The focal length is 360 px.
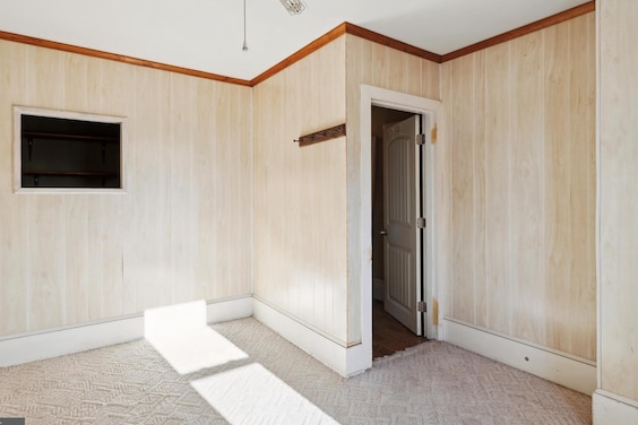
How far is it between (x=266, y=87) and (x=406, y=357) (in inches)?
118

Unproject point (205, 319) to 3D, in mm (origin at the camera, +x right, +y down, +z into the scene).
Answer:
(-1220, 1141, 3855)

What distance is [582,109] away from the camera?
8.29 feet

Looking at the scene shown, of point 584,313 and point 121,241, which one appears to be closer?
point 584,313

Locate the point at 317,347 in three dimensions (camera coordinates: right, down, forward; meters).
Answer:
(-0.02, 1.14, 3.09)

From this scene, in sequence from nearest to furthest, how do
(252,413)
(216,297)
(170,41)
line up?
1. (252,413)
2. (170,41)
3. (216,297)

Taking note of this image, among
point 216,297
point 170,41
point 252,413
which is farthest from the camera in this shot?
point 216,297

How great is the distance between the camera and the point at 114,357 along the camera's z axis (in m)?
3.07

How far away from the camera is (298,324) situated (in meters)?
3.35

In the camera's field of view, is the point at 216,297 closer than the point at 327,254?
No

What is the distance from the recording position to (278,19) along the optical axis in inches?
104

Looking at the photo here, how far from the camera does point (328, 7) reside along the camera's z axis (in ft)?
8.07

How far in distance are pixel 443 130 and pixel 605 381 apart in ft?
7.21

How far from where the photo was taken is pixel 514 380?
273 cm

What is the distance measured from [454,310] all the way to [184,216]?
2811mm

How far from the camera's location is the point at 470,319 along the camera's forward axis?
129 inches

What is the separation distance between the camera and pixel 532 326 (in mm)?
2829

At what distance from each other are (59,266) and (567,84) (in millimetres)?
4299

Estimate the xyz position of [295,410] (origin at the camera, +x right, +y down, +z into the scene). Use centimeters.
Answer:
(-15, 127, 234)

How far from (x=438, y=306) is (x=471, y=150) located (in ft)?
4.83

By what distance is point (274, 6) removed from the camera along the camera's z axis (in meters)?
2.43

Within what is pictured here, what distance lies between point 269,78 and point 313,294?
229 cm

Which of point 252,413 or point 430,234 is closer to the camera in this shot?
point 252,413
